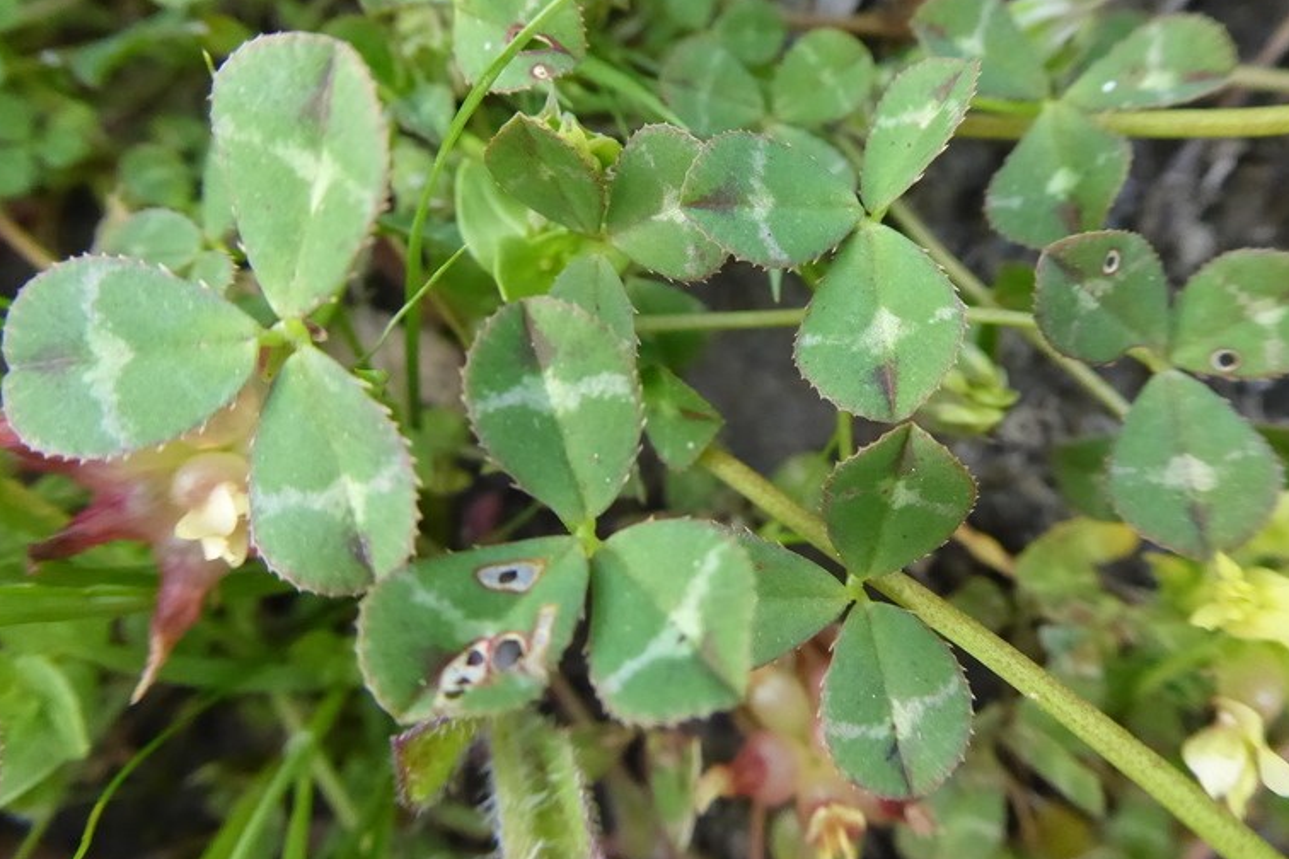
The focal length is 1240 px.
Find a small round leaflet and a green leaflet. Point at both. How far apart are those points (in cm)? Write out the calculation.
Small round leaflet: pixel (120, 357), depth ≈ 6.5 cm
Green leaflet: pixel (300, 162), depth ≈ 6.4 cm
Gap in the image plane ≈ 1.4 cm
Depth gap = 6.5 - 6.4 = 0.1 cm
Straight-line distance = √(gap in the image plane² + depth gap²) = √(1.4² + 0.1²) = 1.4 cm
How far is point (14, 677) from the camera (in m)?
0.078
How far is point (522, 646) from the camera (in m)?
0.064
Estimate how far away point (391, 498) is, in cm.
6.2
